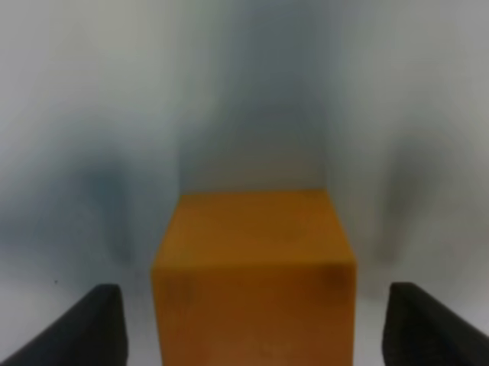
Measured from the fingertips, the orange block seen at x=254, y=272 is one inch away.
